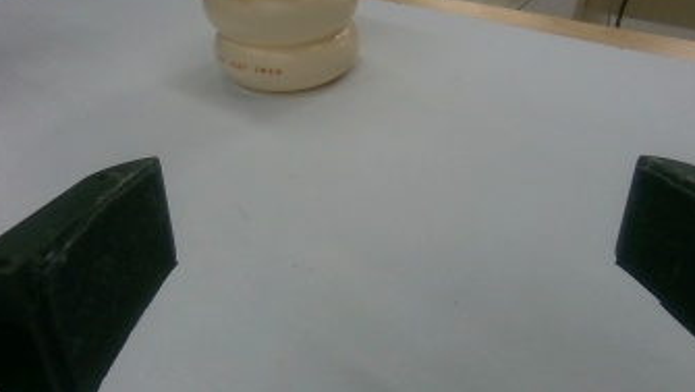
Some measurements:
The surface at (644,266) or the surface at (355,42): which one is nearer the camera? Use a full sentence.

Of the two, the surface at (644,266) and the surface at (355,42), the one nearest the camera is the surface at (644,266).

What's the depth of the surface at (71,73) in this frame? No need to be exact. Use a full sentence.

The surface at (71,73) lies at roughly 34 centimeters from the camera.

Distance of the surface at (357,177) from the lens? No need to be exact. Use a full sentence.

Judging by eye, the surface at (357,177) is 24 centimeters from the camera.

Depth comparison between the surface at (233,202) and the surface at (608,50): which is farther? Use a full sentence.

Between the surface at (608,50) and the surface at (233,202), the one that lies farther from the camera is the surface at (608,50).

